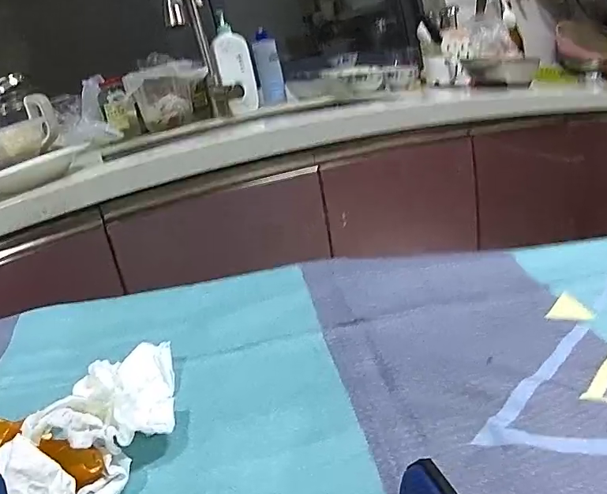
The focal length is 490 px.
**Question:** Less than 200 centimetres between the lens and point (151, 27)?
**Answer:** Yes.

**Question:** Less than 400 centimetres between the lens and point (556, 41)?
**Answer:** Yes.

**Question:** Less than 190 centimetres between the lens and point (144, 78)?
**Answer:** Yes.

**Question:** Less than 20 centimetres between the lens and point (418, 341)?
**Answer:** No.

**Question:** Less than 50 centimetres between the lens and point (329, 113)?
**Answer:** No.

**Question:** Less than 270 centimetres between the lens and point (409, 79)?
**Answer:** Yes.

